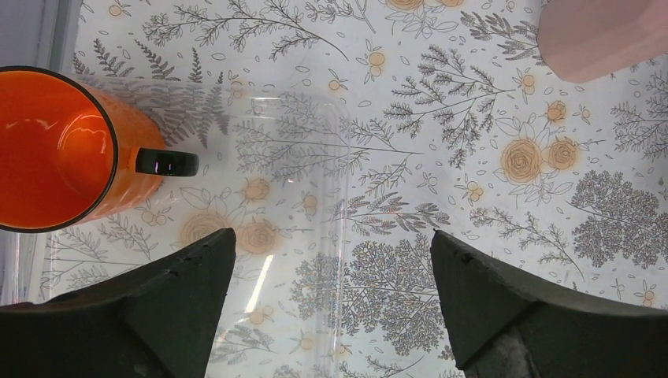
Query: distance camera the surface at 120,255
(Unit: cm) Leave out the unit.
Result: 26.6
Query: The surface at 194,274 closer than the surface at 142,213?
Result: Yes.
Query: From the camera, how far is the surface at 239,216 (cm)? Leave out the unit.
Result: 27.5
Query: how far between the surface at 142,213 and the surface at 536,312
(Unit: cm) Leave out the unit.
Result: 27.7
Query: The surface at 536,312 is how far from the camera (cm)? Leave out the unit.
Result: 7.0
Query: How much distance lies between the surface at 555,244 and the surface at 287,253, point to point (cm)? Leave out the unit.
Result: 24.4
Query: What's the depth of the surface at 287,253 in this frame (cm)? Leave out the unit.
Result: 28.1
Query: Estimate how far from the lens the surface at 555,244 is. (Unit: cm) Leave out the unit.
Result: 31.0
